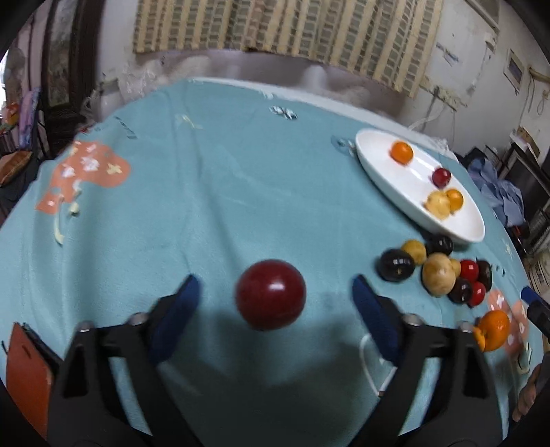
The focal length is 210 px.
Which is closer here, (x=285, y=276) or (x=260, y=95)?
(x=285, y=276)

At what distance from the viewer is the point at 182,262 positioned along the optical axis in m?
0.133

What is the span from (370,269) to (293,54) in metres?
0.903

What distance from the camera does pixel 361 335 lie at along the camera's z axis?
0.122 metres

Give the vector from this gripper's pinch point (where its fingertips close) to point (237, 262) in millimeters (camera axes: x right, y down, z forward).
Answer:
(-26, -4, 12)

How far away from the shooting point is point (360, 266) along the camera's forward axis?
0.530ft

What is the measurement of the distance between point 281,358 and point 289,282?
50 mm

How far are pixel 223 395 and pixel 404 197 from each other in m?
0.229

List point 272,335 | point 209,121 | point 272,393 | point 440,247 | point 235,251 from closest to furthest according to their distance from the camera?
point 272,393
point 272,335
point 235,251
point 440,247
point 209,121

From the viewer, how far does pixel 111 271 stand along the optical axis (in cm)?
11.0

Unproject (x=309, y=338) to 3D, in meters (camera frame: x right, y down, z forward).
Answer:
(0.022, 0.076, 0.116)

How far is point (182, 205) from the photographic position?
0.526 feet

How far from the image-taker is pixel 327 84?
34.73 inches

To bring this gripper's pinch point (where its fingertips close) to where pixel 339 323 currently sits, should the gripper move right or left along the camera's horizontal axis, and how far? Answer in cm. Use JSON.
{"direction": "right", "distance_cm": 4.4}

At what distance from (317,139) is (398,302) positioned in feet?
0.844

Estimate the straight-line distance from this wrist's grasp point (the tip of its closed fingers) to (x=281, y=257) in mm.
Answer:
25

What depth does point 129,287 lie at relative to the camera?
11.0 centimetres

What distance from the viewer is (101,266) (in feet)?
0.352

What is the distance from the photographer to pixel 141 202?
0.516ft

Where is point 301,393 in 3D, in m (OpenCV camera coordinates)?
(0.016, 0.102, 0.090)

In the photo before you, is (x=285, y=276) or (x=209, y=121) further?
(x=209, y=121)

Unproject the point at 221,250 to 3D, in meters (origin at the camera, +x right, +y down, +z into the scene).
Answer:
(-0.037, 0.023, 0.145)

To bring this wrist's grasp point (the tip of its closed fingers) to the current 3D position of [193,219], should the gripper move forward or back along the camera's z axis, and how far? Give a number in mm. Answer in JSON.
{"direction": "forward", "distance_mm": 24}

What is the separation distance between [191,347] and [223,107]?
0.365 meters

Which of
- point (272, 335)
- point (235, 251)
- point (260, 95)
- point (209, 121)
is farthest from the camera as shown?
point (260, 95)

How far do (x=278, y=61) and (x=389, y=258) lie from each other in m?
1.037

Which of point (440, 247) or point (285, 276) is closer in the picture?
point (285, 276)
